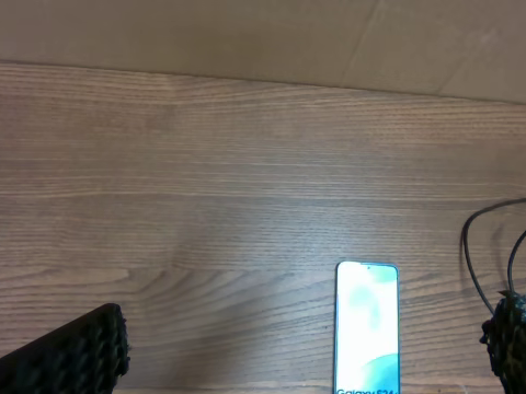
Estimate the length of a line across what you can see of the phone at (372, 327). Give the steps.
True span ≈ 7.5 cm
Endpoints: (335, 327), (398, 327)
Apparent span = 398 − 335 = 63 px
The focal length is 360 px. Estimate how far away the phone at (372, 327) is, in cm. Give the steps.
Depth = focal length × true span ÷ apparent span = 360 × 7.5 ÷ 63 = 42.9 cm
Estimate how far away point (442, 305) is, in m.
0.440
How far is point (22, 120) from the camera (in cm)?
42.6
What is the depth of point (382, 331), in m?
0.414
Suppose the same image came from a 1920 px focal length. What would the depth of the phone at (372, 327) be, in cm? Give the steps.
Depth = focal length × true span ÷ apparent span = 1920 × 7.5 ÷ 63 = 228.6 cm
